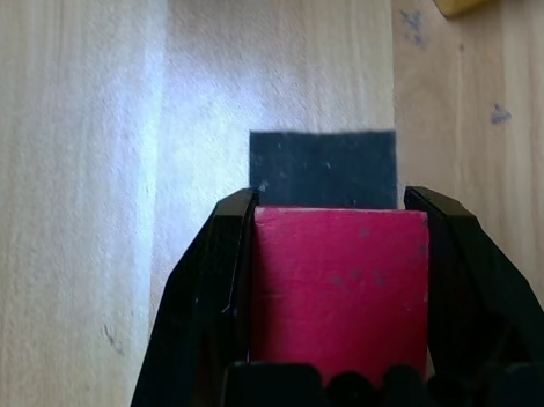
Prompt: Estimate the camera's range to the spot at <81, 342>. Round it.
Response: 6 in

Prompt: Which of these two is further from the camera: the spot at <541, 38>, the spot at <266, 328>?
Response: the spot at <541, 38>

Prompt: I need to know: is the spot at <304, 346> over 3 in from the camera?
Response: yes

Prompt: Measure how far the spot at <81, 342> and the spot at <266, 328> are from each other. Round it.
Response: 3 in

Prompt: farther from camera: the spot at <293, 286> than the spot at <414, 64>?
Response: no

Prompt: Guess how far the spot at <39, 238> is from the lens. Round it.
Response: 6 in

